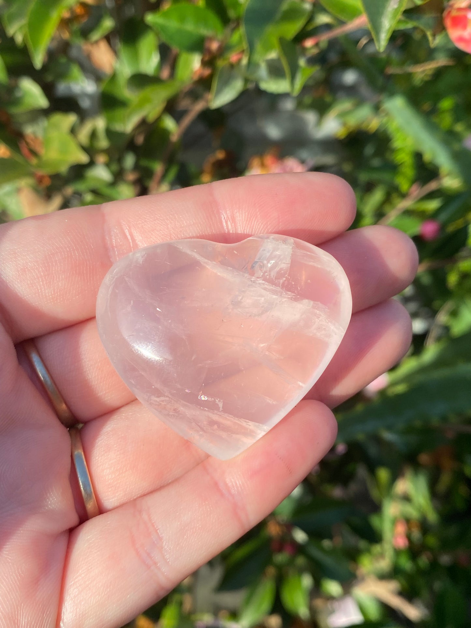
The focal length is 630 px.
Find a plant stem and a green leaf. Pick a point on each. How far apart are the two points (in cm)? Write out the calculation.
Plant stem: pixel (176, 138), depth ≈ 21.1 cm
Green leaf: pixel (422, 134), depth ≈ 19.8 cm
Difference in the image plane ≈ 7.9 cm
Depth difference = 21.1 - 19.8 = 1.3 cm
Distance = √(difference in the image plane² + depth difference²) = √(7.9² + 1.3²) = 8.0 cm
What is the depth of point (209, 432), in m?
0.172
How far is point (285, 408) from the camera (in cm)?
17.1
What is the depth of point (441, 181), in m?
0.222
